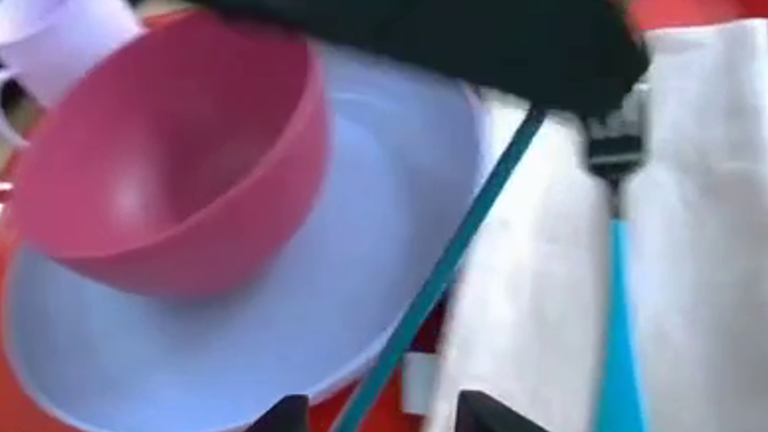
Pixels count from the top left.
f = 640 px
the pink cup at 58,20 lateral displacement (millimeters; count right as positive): -162
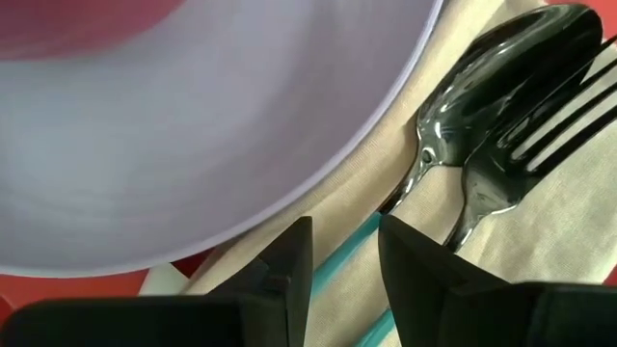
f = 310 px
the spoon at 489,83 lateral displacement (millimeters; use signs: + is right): +50
